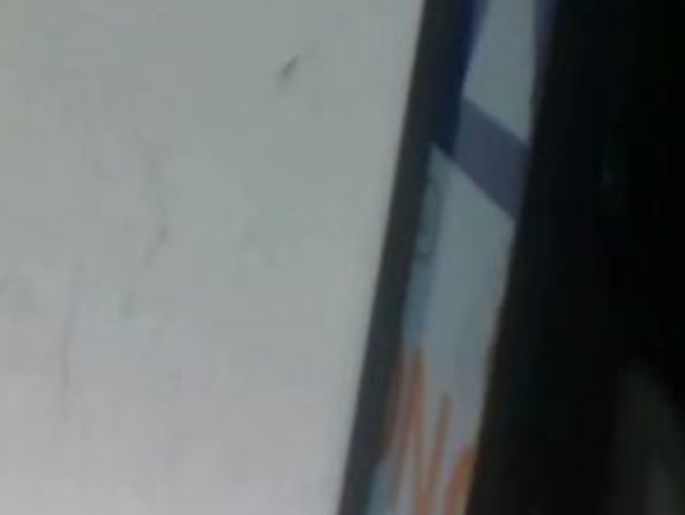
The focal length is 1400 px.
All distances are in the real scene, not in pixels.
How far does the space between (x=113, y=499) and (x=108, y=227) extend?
0.114ft

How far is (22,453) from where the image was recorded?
0.167 m

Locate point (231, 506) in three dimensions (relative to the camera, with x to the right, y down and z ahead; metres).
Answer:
(-0.014, 0.031, 0.174)

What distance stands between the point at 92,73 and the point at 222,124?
0.053 feet

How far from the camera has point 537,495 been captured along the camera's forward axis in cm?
14.2

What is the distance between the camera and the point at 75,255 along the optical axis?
161 mm

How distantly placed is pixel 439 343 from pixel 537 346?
18mm

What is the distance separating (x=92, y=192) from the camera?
15.9 cm

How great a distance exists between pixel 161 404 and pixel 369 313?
0.027 m

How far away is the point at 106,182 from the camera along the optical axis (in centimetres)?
15.9

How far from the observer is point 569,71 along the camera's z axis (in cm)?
13.3

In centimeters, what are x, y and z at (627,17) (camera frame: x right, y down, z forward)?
(2.6, -2.2, 13.1)

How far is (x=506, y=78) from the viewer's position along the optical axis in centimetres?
14.1

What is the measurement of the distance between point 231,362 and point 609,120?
0.058 m

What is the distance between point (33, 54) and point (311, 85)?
0.032 m

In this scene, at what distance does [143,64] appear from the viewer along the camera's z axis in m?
0.156

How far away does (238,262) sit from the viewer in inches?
6.49

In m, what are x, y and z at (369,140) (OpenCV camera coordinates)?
(0.003, -0.014, 0.164)
